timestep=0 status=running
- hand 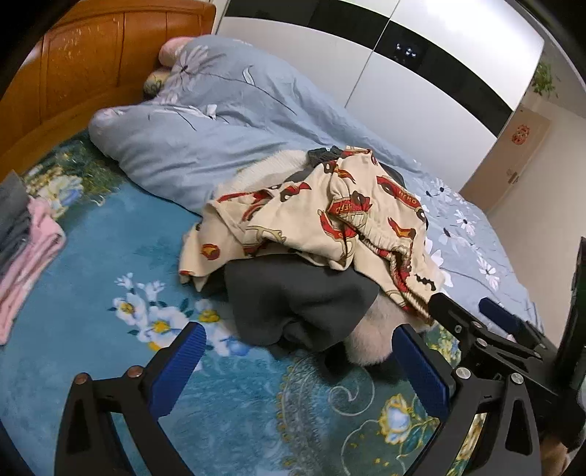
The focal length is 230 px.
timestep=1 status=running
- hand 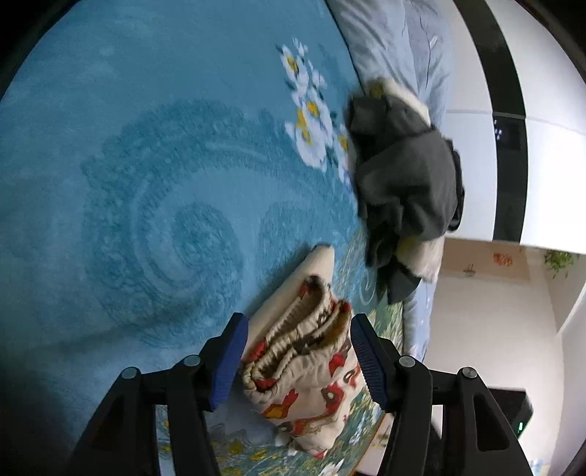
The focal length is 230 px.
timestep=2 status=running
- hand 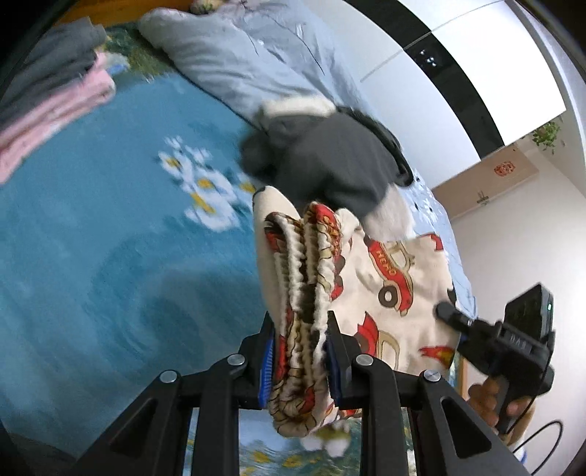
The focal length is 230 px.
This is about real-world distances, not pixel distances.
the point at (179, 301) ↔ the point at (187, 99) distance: 42 centimeters.
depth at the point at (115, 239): 22 centimeters.
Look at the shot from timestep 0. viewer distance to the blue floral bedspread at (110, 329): 23 centimeters.
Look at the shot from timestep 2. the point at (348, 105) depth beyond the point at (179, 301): 54 centimeters.
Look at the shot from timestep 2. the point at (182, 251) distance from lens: 27 centimeters.
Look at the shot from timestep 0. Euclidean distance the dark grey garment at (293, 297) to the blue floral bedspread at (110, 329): 27 centimeters.
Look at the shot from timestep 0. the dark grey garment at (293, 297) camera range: 24 centimeters.
